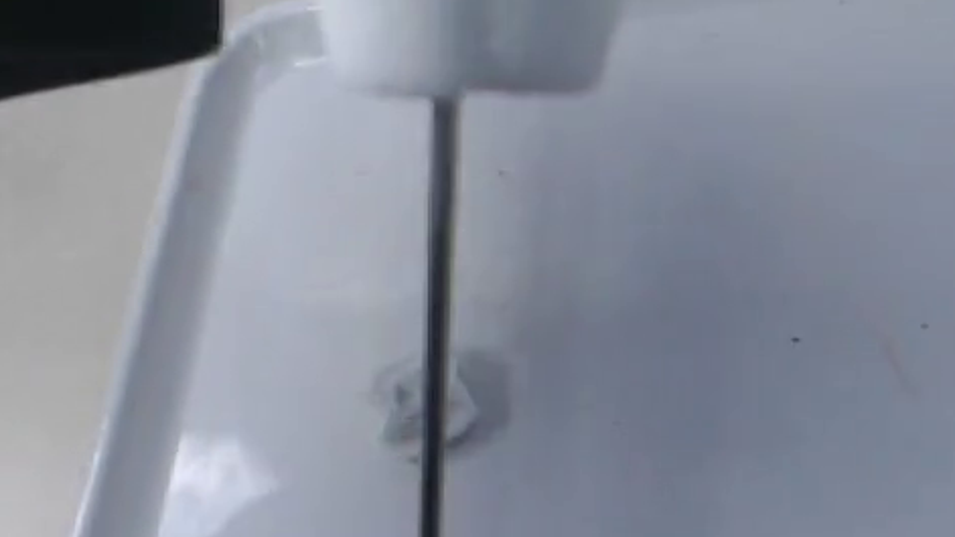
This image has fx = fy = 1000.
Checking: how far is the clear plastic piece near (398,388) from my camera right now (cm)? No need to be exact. 23
